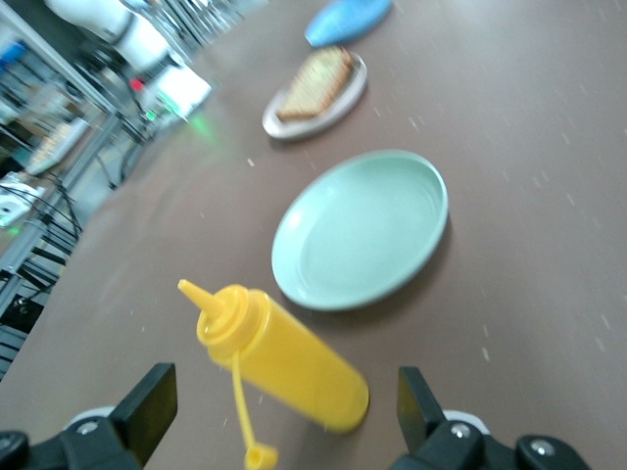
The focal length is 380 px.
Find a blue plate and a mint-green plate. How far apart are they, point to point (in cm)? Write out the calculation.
Blue plate: pixel (331, 23), depth ≈ 86.3 cm
Mint-green plate: pixel (366, 224), depth ≈ 41.0 cm
Gap across the image ≈ 47.6 cm
Depth gap = 86.3 − 41.0 = 45.3 cm
Straight-line distance = √(gap across the image² + depth gap²) = √(47.6² + 45.3²) = 65.7 cm
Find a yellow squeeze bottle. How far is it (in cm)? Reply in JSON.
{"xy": [249, 335], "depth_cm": 20.5}
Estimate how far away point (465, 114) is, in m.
0.442
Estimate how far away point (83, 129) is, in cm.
188.0
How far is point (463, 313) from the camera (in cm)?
29.8
